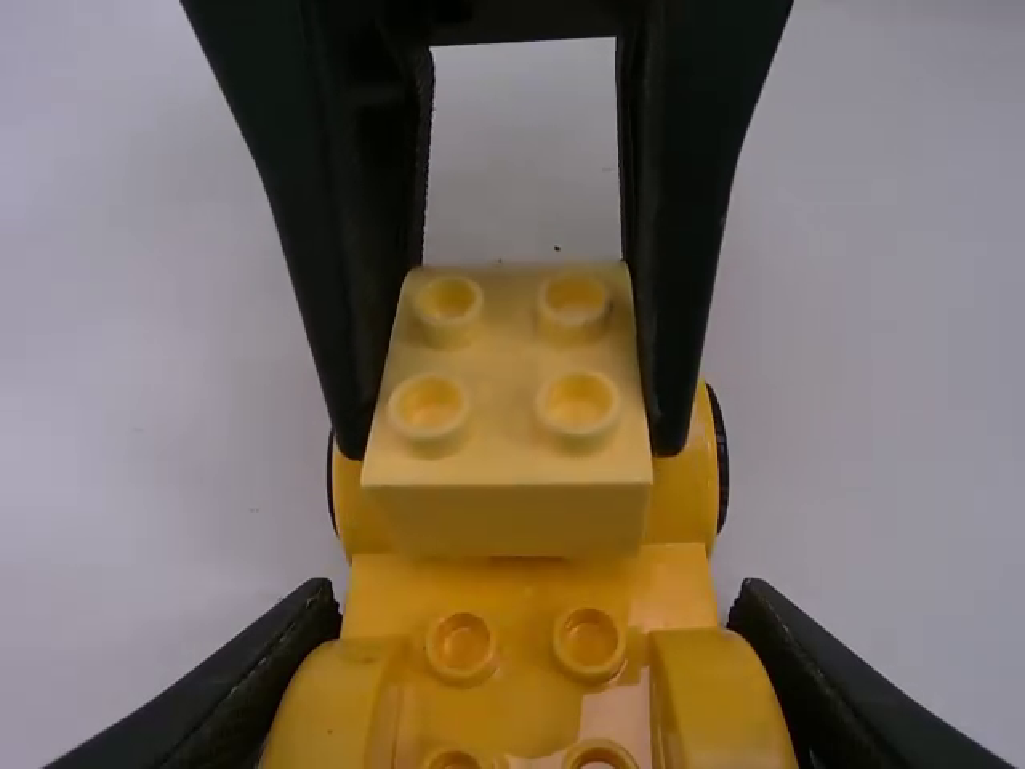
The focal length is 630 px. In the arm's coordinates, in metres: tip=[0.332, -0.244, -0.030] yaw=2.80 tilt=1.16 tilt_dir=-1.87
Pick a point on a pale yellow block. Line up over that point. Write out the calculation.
Pale yellow block: at (508, 510)
Going straight down, the gripper lands at: (529, 617)
Offset right in the picture ≈ 0.000 m
Offset up in the picture ≈ 0.004 m
Picture right, in the arm's axes = (cos(yaw), sin(yaw)) = (cos(2.80), sin(2.80)) = (-0.942, 0.335)
Picture up, in the arm's axes = (-sin(yaw), cos(yaw)) = (-0.335, -0.942)
Move = offset right × picture right + offset up × picture up = 0.000 × (-0.942, 0.335) + 0.004 × (-0.335, -0.942) = (-0.001, -0.004) m
Goal = tip + move = (0.332, -0.244) + (-0.001, -0.004) = (0.331, -0.248) m
Distance to move = √((-0.001)² + (-0.004)²) = 0.004 m
Lined up before moving (within 0.02 m)? 0.004 < 0.02, so yes
